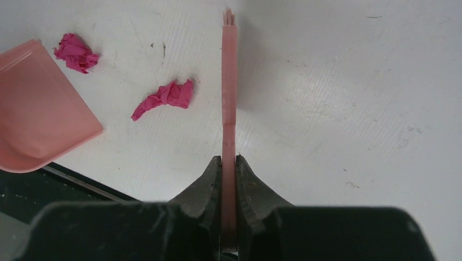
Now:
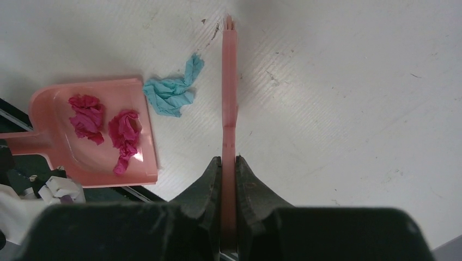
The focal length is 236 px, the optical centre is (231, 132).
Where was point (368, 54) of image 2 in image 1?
[303, 17]
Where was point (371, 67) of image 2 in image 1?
[313, 28]
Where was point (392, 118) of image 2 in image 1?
[366, 72]
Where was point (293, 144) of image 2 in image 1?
[271, 132]
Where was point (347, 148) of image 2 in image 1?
[331, 121]
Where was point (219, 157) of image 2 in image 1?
on the gripper
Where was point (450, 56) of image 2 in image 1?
out of view
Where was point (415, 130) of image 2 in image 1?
[403, 77]
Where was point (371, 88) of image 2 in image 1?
[325, 49]
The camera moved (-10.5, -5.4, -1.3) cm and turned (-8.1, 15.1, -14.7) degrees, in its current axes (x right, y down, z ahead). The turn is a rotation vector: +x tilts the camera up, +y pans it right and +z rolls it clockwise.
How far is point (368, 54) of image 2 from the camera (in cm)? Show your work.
Same point in image 1: (303, 17)
Lens distortion: small
Without the rotation = (303, 17) rotated by (8.1, -15.1, 14.7) degrees = (273, -3)
Parallax in x = 273 - 368 = -95 px
Pixels from centre = 273 - 231 = 42 px
Depth = (focal length · move right - pixels from centre · move ahead) / parallax = (236 · (-10.5) - 42 · (-1.3)) / (-95) = (-2478 - (-54.6)) / (-95) = -2423.4 / (-95) = 25.5 cm
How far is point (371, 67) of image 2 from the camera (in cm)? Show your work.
Same point in image 1: (313, 28)
Lens distortion: small
Without the rotation = (313, 28) rotated by (8.1, -15.1, 14.7) degrees = (279, 12)
Parallax in x = 279 - 371 = -92 px
Pixels from centre = 279 - 231 = 48 px
Depth = (focal length · move right - pixels from centre · move ahead) / parallax = (236 · (-10.5) - 48 · (-1.3)) / (-92) = (-2478 - (-62.4)) / (-92) = -2415.6 / (-92) = 26.3 cm
